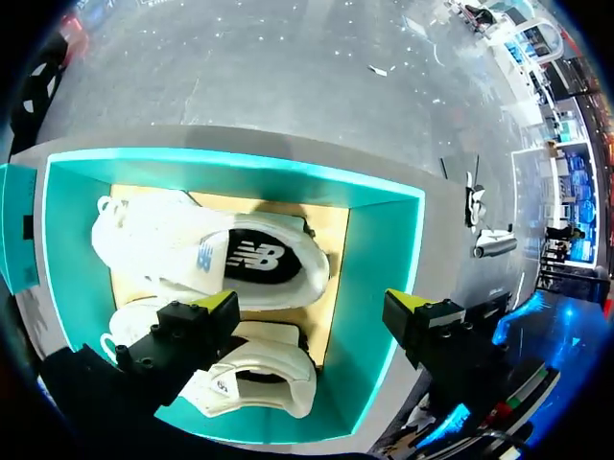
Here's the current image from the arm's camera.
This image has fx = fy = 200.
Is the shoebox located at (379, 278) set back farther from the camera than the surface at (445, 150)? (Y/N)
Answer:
N
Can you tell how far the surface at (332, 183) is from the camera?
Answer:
0.134 m
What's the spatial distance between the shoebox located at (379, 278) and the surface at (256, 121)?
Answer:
1.052 m
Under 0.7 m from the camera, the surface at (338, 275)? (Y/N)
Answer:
Y
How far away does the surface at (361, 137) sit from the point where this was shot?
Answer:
1.114 m
